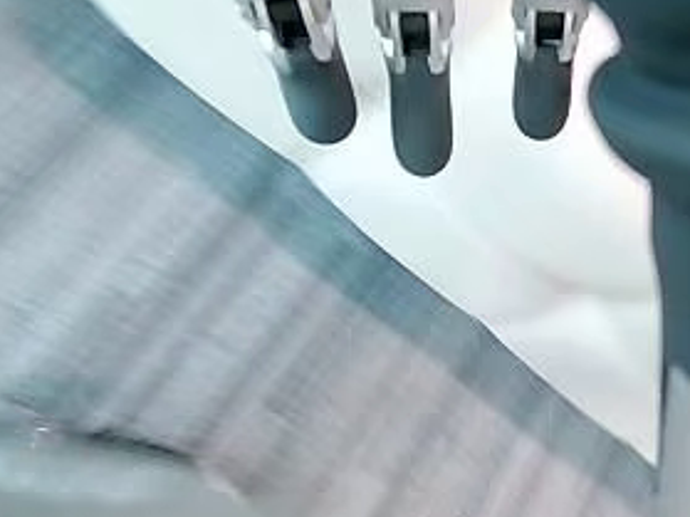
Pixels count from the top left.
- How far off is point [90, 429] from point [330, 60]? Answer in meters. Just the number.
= 0.52
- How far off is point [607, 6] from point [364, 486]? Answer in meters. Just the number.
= 0.65
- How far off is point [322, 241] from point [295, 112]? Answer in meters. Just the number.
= 0.53
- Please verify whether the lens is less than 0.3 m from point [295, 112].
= yes
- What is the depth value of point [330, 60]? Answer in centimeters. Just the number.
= 16
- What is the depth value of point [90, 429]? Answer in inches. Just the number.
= 24
